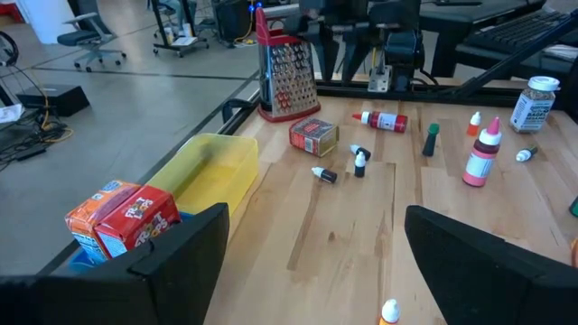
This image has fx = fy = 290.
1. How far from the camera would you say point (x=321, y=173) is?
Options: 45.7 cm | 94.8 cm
45.7 cm
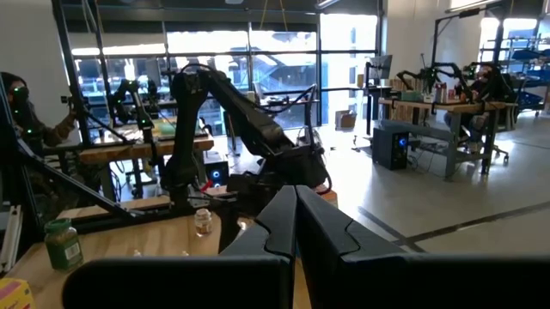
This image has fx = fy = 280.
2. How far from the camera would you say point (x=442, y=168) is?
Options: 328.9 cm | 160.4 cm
328.9 cm
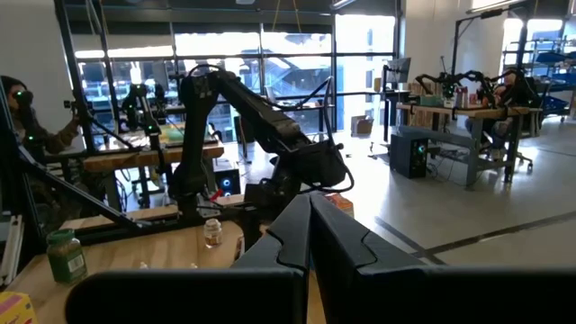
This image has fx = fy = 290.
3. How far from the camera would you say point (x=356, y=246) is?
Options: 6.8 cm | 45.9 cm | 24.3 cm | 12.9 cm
6.8 cm
